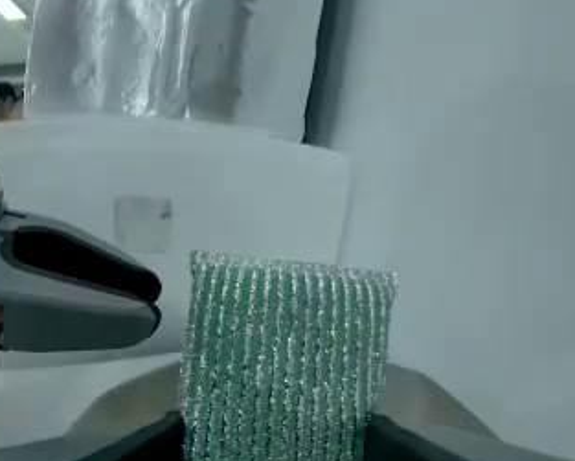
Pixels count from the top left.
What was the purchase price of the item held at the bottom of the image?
The price of the item cannot be determined from the photo.

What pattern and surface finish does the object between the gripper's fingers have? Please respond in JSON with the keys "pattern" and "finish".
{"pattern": "vertical stripes", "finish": "sparkly"}

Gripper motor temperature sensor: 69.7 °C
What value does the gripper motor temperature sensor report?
69.7 °C

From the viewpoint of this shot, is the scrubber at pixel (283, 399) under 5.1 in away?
Yes

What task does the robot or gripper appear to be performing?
The gripper appears to be holding and moving a scrubbing pad.

